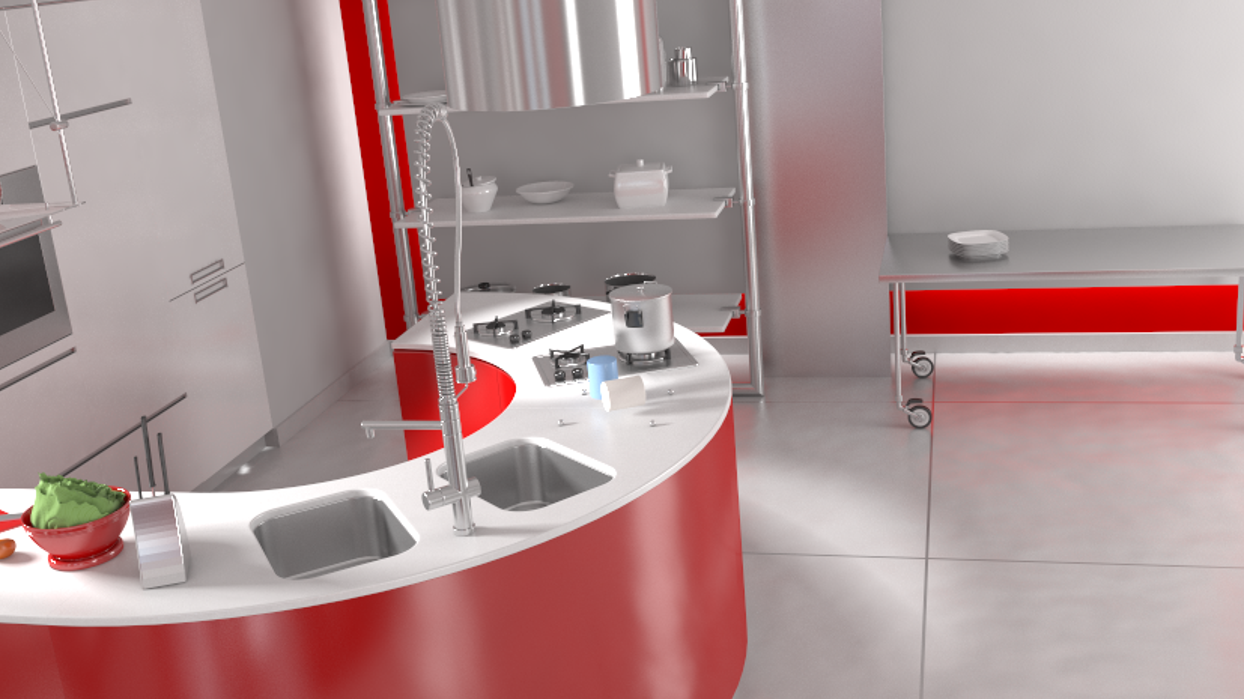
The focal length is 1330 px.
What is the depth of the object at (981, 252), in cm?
558.7
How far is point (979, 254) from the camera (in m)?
5.58
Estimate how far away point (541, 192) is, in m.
6.16
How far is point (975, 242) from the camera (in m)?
5.57
